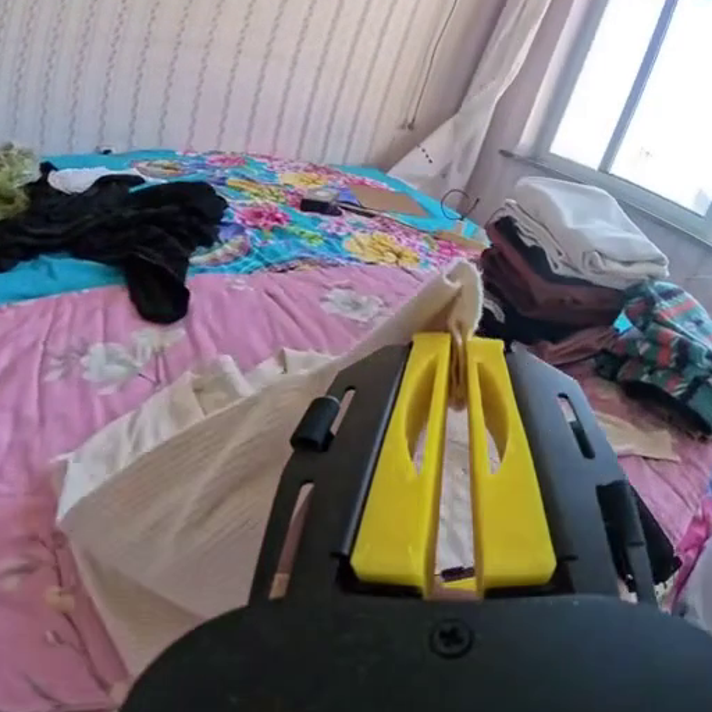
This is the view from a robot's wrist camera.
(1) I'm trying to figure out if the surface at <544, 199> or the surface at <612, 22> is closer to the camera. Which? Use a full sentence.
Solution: In this photo, of the surface at <544, 199> and the surface at <612, 22>, the one closer to the camera is the surface at <544, 199>.
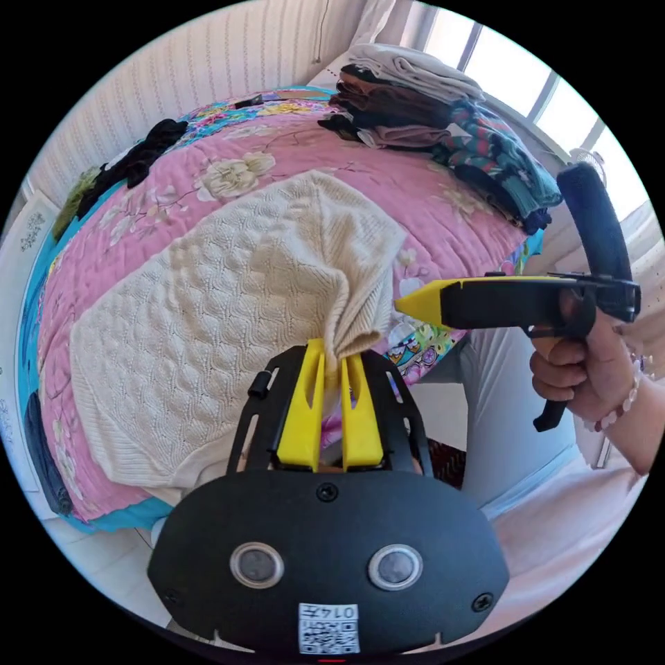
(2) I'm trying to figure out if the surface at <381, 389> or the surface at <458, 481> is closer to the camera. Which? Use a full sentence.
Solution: In this photo, of the surface at <381, 389> and the surface at <458, 481>, the one closer to the camera is the surface at <381, 389>.
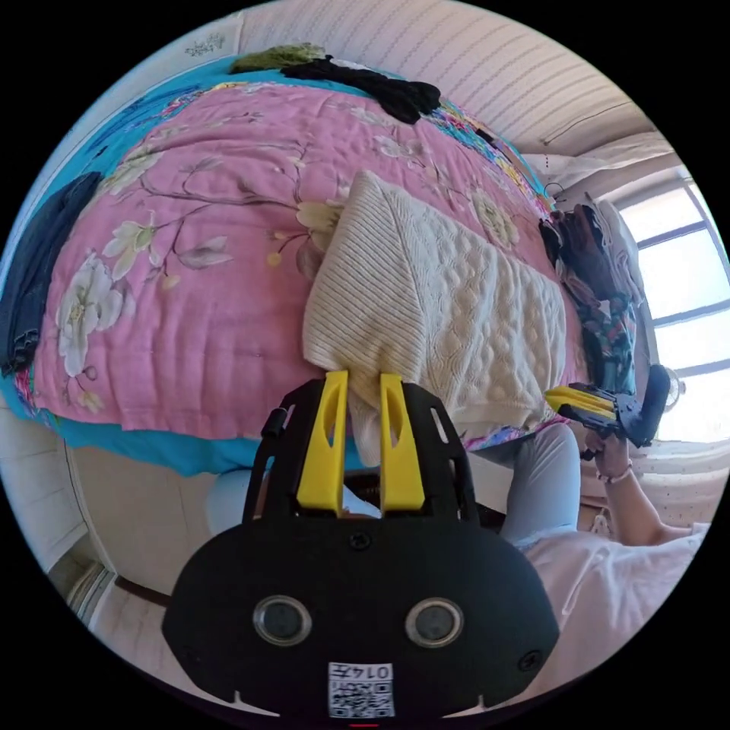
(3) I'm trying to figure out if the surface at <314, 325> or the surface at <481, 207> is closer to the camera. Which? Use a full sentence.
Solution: In this photo, of the surface at <314, 325> and the surface at <481, 207>, the one closer to the camera is the surface at <314, 325>.
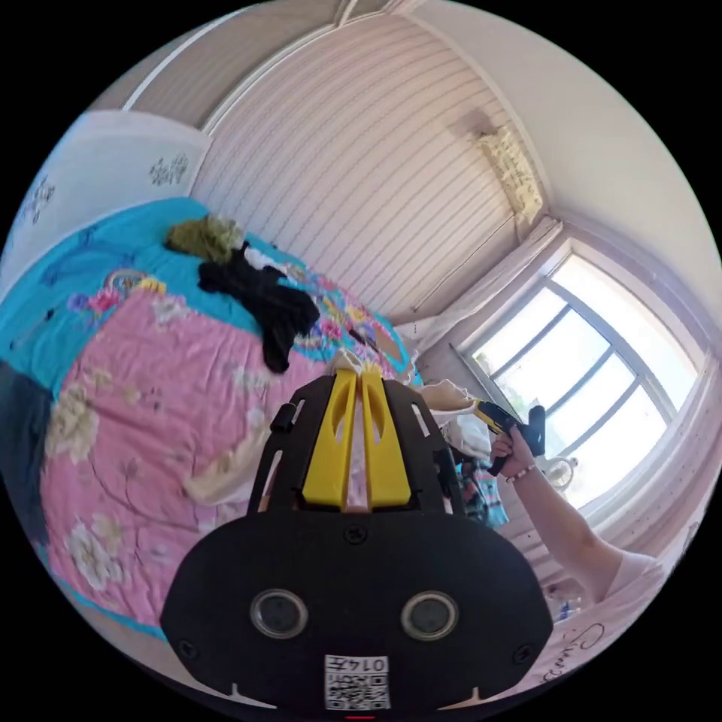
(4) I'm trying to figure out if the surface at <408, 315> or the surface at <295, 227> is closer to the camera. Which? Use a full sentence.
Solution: In this photo, of the surface at <408, 315> and the surface at <295, 227>, the one closer to the camera is the surface at <295, 227>.
